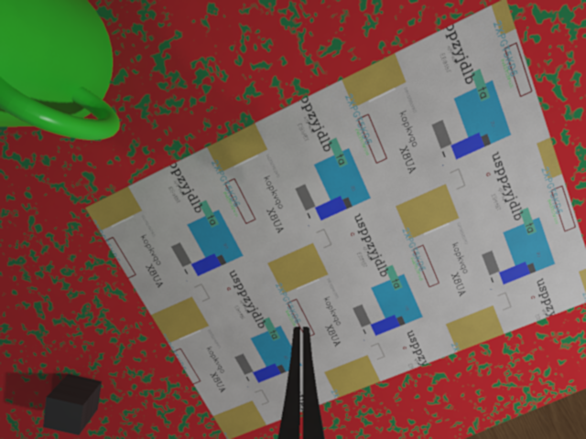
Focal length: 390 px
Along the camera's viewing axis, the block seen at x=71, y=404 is 275 mm out.
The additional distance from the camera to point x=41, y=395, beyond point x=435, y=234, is 41 mm.
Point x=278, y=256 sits 272 mm from the camera.
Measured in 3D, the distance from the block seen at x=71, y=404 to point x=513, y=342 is 320 mm.
